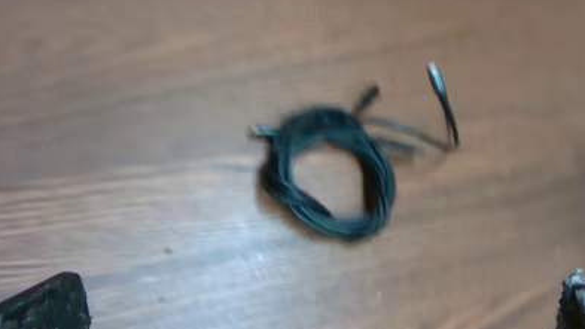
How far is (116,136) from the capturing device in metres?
0.38

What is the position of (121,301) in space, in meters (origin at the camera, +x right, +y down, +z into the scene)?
(-0.112, 0.090, 0.334)

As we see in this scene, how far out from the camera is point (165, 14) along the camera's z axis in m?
0.43

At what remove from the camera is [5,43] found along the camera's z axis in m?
0.38

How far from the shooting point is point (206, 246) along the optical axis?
362 millimetres

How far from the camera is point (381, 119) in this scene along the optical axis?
17.69 inches

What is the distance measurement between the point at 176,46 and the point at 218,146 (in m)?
0.10

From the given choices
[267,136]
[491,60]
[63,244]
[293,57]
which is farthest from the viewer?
[491,60]

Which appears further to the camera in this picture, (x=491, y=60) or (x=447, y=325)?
(x=491, y=60)

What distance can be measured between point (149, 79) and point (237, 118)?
77mm

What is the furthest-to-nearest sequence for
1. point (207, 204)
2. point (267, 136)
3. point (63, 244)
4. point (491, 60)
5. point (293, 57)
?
point (491, 60) > point (293, 57) > point (267, 136) > point (207, 204) > point (63, 244)

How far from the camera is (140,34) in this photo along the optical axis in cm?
41.4

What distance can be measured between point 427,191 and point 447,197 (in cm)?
2.0

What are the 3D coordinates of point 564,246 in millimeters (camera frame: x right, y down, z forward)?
(263, 79, 453)

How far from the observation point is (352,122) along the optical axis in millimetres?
412

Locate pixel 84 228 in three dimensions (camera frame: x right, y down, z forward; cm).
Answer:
(-14.1, 4.3, 34.4)

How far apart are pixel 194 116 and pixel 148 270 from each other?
0.12m

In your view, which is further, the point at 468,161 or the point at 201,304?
the point at 468,161

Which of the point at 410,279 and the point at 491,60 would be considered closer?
the point at 410,279

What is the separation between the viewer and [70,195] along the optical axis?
1.148ft

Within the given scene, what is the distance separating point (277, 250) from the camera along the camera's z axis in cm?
37.5

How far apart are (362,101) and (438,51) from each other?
0.12 meters

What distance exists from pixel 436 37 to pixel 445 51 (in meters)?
0.02
